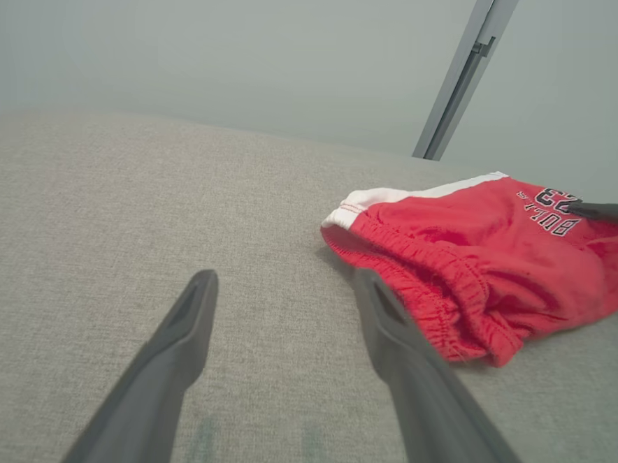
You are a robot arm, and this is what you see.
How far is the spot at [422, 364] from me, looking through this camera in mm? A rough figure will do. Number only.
70
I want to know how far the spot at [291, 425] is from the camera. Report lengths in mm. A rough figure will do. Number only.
149
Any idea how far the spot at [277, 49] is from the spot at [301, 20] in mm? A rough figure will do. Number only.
60
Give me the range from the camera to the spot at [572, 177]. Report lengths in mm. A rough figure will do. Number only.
839
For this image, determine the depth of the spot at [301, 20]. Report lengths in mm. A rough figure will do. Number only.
601
